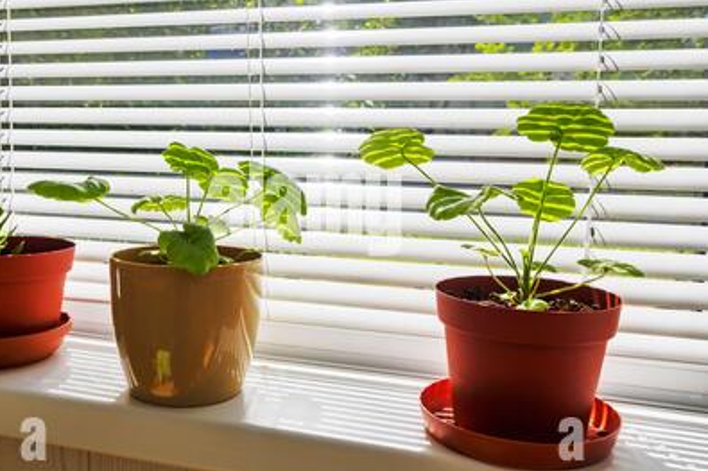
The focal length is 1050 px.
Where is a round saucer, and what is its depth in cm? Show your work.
Position in the image: (517, 448)
Opposite edges: (425, 425), (612, 448)
Size in pixels = sqrt((612 - 425)^2 + (448 - 425)^2) = 188 px
Physical size: about 12.3 cm
Distance = focal length * physical size / size in pixels = 1050 * 12.3 / 188 = 68.7 cm
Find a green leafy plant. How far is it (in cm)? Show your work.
Position in the image: (526, 194)
Opposite edges: (361, 154), (658, 169)
Size in pixels = sqrt((658 - 361)^2 + (169 - 154)^2) = 297 px
Physical size: about 19.6 cm
Distance = focal length * physical size / size in pixels = 1050 * 19.6 / 297 = 69.3 cm
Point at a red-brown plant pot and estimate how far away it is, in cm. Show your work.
Position in the image: (524, 359)
Opposite edges: (448, 355), (601, 362)
Size in pixels = sqrt((601 - 448)^2 + (362 - 355)^2) = 153 px
Physical size: about 9.8 cm
Distance = focal length * physical size / size in pixels = 1050 * 9.8 / 153 = 67.3 cm
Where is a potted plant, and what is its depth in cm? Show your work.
Position in the image: (526, 308)
Opposite edges: (522, 437), (533, 108)
Size in pixels = sqrt((533 - 522)^2 + (437 - 108)^2) = 329 px
Physical size: about 21.3 cm
Distance = focal length * physical size / size in pixels = 1050 * 21.3 / 329 = 68.0 cm
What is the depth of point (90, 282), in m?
0.954
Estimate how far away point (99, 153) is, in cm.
94.9
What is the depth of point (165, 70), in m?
0.892
